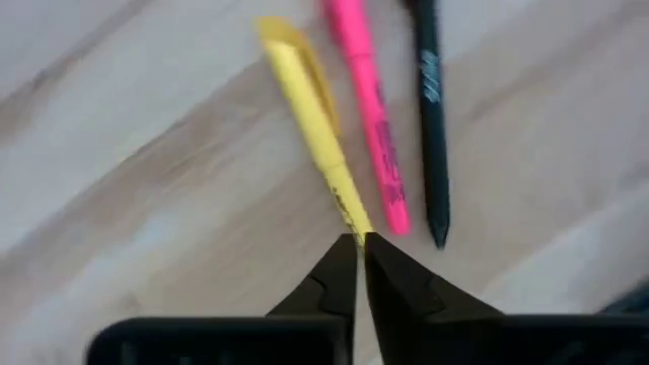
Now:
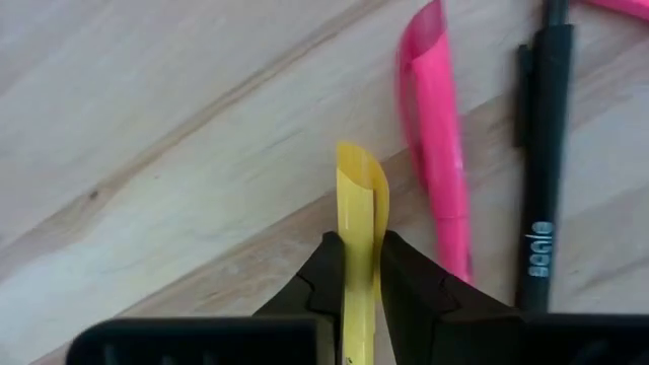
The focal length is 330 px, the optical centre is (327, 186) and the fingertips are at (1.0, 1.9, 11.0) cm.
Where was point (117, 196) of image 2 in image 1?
[65, 80]
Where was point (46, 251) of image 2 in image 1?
out of view
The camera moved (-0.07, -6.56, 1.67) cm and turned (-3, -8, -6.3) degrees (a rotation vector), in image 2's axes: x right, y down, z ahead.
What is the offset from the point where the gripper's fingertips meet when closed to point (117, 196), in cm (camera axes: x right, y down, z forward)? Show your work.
In image 1: (65, 80)
Lens distortion: small
Corrected for the turn = (65, 80) rotated by (3, 8, 6.3) degrees = (141, 47)
Shift in y = 47 - 196 = -149 px
Pixels from centre = 47 - 186 = -139 px
Depth = (focal length * move down - pixels from centre * move ahead) / shift = (330 * (-6.56) - (-139) * 1.67) / (-149) = (-2164.8 - (-232.13)) / (-149) = -1932.67 / (-149) = 13.0 cm
Right of the camera = (x - centre x) * depth / focal length = (117 - 327) * 13.0 / 330 = -8.3 cm
Down from the camera = (y - centre y) * depth / focal length = (196 - 186) * 13.0 / 330 = 0.4 cm
From the fingertips = (right, down, depth) - fingertips = (-8.3, 0.4, 13.0) - (1.0, 1.9, 11.0) = (-9.3, -1.5, 2.0) cm
Between the fingers? no
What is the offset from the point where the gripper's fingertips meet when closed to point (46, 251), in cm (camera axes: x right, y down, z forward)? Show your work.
In image 1: out of view, so can't triangulate
Estimated depth ≈ 14.2 cm
Right of the camera ≈ -12.3 cm
Down from the camera ≈ 2.9 cm
From the fingertips = (right, down, depth) - fingertips = (-12.3, 2.9, 14.2) - (1.0, 1.9, 11.0) = (-13.3, 1.0, 3.2) cm
Between the fingers? no
